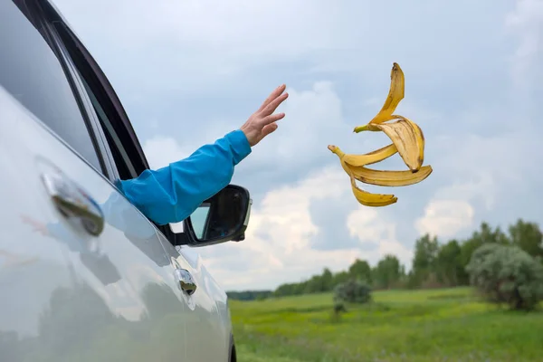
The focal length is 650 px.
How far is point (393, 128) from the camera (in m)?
1.758
